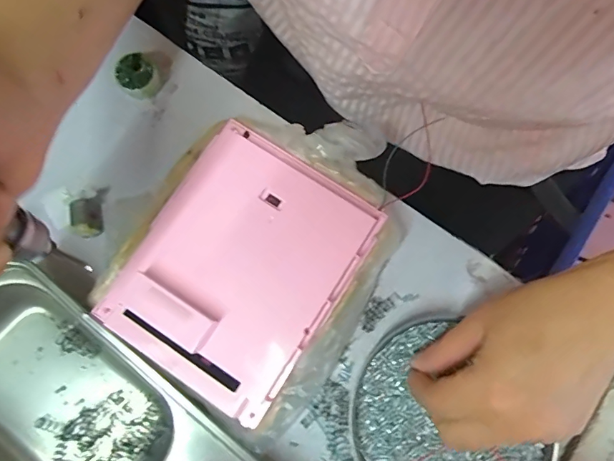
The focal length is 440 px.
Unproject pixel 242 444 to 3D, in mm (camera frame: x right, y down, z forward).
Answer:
(-41, 136, 281)

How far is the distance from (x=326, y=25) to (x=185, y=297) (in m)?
0.191

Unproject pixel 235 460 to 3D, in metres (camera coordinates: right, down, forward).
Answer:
(-0.045, 0.145, 0.280)

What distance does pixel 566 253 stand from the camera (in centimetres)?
60.4

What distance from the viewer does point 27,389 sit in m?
0.302

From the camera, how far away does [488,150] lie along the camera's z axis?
35.3cm

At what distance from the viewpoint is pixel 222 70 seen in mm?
983

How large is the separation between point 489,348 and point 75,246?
0.300 m

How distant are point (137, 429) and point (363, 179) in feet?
0.768

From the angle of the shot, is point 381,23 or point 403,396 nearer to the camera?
point 381,23

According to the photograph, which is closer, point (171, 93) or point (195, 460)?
point (195, 460)

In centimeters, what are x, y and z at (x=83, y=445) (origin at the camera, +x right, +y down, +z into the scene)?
(-15.1, 14.5, 29.9)

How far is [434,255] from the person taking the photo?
1.111ft

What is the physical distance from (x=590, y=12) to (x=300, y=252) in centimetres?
19.5

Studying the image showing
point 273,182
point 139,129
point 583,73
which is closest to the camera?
point 583,73

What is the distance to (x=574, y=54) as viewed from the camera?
22.1cm

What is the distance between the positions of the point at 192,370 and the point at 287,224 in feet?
0.352

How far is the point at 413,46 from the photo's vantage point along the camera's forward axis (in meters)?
0.257

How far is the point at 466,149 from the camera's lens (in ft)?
1.167

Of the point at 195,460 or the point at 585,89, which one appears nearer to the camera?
the point at 585,89

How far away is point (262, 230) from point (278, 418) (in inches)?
4.71

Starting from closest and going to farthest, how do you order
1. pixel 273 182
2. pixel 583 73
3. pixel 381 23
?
pixel 583 73, pixel 381 23, pixel 273 182

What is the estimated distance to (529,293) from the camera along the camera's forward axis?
0.250m
